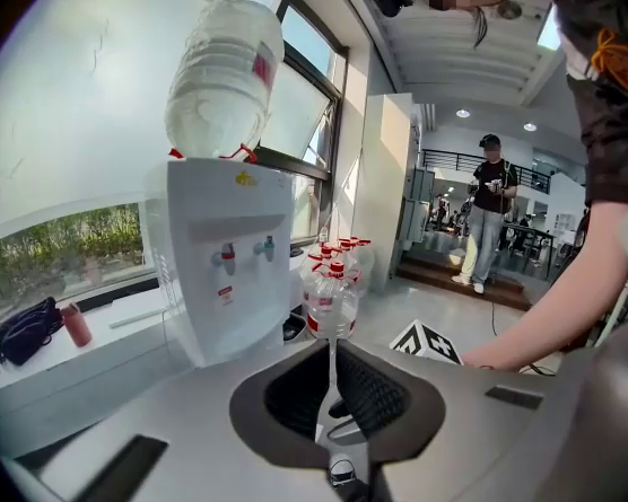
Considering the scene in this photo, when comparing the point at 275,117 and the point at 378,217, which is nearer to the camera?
the point at 275,117

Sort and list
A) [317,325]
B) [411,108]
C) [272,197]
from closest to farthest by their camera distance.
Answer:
[272,197] → [317,325] → [411,108]

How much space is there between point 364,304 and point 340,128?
67.10 inches

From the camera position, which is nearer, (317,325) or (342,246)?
(317,325)

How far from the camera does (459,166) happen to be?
5089 millimetres

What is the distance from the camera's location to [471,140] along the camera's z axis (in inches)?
174.15

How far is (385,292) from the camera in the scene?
158.2 cm

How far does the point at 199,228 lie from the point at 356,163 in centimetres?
154.0

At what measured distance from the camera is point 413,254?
2.258 metres

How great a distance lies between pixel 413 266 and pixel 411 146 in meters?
1.480

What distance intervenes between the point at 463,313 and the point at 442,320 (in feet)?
1.141

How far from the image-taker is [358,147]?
141.5 cm

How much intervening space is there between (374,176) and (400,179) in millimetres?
235

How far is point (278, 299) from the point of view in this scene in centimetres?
52.0

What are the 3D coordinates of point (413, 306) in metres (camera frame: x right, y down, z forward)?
(0.905, 0.509, 1.358)

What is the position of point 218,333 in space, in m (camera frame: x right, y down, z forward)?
(-0.227, 0.190, 0.356)

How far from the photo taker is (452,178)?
5394mm

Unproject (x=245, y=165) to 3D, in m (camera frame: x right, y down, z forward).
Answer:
(-0.138, -0.170, 0.313)

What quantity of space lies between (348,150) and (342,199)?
47.7 cm

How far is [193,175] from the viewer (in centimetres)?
23.8

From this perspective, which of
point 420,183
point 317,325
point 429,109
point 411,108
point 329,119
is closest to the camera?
point 317,325

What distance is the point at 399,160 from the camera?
123.5 centimetres

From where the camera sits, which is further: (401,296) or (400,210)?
(401,296)
